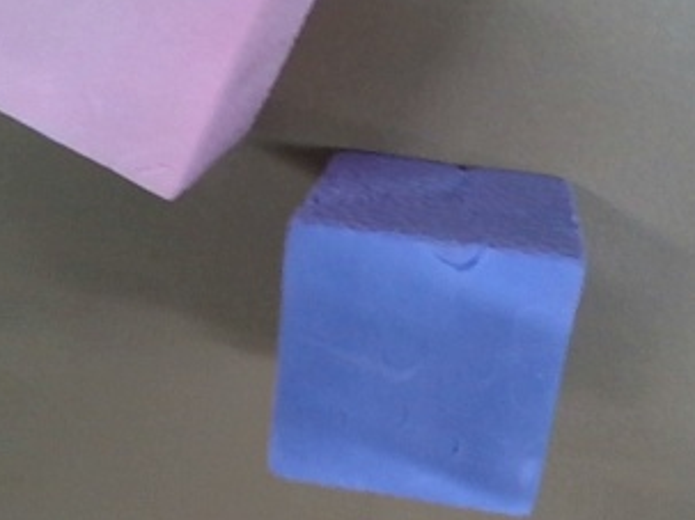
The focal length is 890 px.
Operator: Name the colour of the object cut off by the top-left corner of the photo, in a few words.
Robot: Light pink
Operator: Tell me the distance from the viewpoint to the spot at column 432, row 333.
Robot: around 17.1 cm
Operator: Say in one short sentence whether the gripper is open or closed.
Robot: The gripper can't be seen in this photo, so it's not possible to tell.
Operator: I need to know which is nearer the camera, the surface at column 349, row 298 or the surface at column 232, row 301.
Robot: the surface at column 349, row 298
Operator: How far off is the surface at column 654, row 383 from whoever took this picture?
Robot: around 23.5 cm
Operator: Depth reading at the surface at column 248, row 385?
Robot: around 25.7 cm
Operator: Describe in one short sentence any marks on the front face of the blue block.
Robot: The mostly smooth face has a small curved dent near its top edge and a few faint creases.
